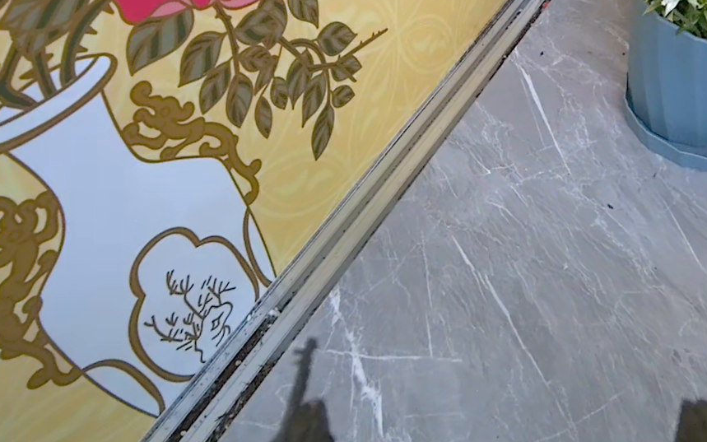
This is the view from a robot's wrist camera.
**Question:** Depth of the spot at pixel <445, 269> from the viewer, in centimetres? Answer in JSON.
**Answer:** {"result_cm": 41.8}

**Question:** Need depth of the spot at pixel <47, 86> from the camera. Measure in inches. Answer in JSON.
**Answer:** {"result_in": 11.2}

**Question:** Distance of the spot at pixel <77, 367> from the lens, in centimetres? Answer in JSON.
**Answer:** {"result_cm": 37.8}

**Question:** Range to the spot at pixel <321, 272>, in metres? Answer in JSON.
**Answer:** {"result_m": 0.450}

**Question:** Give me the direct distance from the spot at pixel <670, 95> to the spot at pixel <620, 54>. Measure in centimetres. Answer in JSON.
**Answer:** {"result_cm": 13.9}

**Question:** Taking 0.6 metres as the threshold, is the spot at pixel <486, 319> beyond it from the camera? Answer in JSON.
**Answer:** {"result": false}

